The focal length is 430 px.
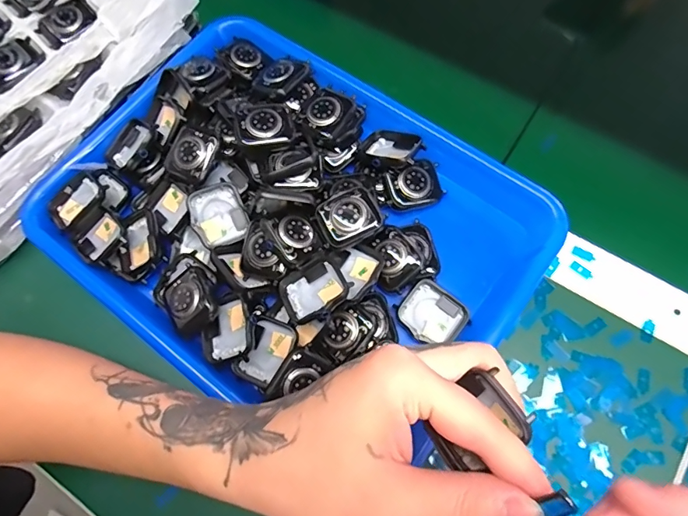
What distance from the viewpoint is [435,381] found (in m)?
0.173

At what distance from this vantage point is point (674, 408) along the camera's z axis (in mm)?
290

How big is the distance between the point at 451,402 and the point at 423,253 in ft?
0.509

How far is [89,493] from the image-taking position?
0.261 metres

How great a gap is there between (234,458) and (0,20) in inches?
15.56

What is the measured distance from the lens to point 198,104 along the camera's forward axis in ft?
1.095

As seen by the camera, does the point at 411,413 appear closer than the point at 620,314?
Yes

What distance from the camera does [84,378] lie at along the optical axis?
0.697 ft

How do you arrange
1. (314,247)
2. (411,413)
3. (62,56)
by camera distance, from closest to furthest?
(411,413) → (314,247) → (62,56)

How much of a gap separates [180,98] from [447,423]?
316 mm

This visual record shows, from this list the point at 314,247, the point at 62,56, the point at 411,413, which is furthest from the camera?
the point at 62,56

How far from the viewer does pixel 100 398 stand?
0.668 feet

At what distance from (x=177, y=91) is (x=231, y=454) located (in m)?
0.286

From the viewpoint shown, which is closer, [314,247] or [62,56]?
[314,247]

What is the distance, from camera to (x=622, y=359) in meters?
0.301

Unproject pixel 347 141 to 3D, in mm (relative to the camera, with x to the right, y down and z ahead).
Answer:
(2, -90, 335)

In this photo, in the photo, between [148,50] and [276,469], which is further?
[148,50]

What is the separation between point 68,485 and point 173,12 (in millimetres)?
347

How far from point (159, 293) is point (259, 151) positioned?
12.5cm

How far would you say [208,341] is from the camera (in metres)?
0.291

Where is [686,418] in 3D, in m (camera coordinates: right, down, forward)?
(0.222, 0.104, 0.287)

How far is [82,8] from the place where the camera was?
13.50 inches

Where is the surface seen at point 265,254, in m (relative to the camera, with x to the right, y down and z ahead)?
(-0.054, -0.002, 0.296)
